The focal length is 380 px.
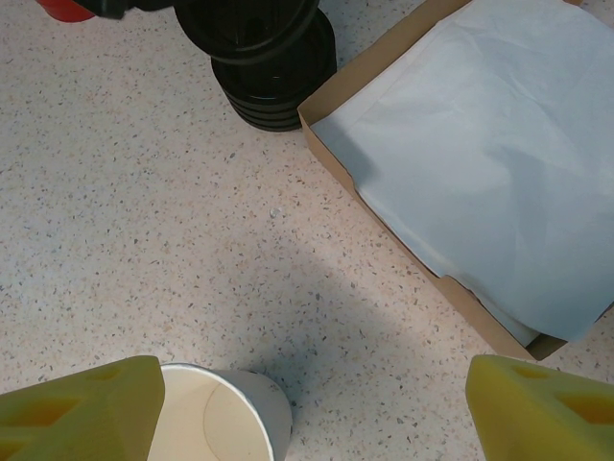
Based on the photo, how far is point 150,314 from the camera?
28.6 cm

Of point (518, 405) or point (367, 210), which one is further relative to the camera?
point (367, 210)

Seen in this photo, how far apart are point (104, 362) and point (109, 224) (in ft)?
0.361

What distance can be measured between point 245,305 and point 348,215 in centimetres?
10.2

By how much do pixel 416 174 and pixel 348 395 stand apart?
6.13 inches

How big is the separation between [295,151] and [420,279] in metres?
0.139

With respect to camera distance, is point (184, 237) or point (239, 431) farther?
point (184, 237)

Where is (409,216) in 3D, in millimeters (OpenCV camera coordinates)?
(66, -12, 248)

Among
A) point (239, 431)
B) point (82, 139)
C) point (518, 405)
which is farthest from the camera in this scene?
point (82, 139)

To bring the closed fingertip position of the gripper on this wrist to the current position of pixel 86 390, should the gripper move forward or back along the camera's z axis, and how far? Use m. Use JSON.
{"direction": "back", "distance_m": 0.021}

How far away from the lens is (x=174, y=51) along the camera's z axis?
1.144ft

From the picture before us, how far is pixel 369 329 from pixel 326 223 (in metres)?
0.084

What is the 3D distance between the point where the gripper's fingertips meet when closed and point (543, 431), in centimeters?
4.9

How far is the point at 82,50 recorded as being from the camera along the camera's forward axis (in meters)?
0.366

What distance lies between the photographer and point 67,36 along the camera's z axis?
0.373 m

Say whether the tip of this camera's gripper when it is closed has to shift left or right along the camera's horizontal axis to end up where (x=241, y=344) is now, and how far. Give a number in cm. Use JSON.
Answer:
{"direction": "left", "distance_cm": 5.0}

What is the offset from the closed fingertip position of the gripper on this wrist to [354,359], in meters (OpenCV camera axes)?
(0.030, 0.051, 0.165)

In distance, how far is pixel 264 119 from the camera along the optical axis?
0.282 metres

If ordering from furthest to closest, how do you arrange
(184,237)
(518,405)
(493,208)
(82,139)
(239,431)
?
(82,139), (184,237), (239,431), (493,208), (518,405)

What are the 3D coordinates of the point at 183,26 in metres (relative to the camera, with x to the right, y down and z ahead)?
(-0.075, -0.125, 0.223)

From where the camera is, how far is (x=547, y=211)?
233 millimetres

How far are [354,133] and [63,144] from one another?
265mm

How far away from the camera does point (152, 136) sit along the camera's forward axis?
0.328m

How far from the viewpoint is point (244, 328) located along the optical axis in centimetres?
27.4

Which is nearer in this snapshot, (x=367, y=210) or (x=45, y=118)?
(x=367, y=210)

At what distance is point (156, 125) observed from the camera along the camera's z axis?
0.330 meters

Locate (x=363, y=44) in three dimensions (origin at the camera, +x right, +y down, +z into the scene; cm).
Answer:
(4.7, -16.3, 32.1)
